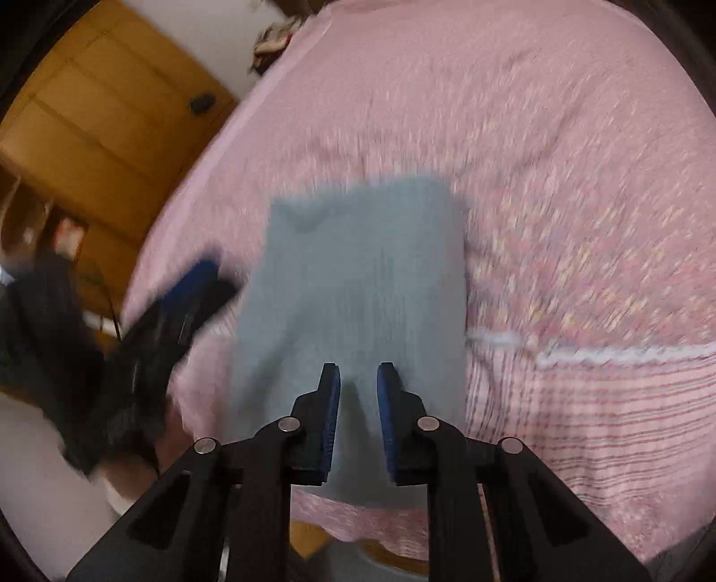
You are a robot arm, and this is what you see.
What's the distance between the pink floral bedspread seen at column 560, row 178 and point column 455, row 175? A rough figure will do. Estimated: 8 cm.
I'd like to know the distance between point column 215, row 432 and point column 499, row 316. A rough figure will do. Around 25 cm.
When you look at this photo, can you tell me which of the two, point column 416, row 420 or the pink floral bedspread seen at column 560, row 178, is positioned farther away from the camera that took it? The pink floral bedspread seen at column 560, row 178.
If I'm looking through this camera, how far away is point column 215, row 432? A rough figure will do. Around 21 cm.
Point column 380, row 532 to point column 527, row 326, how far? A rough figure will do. Best guess: 15 cm.
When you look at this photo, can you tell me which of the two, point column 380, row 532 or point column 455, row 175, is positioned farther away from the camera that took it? Probably point column 455, row 175.
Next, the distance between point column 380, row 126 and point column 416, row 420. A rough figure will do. Around 28 cm.
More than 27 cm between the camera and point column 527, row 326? No
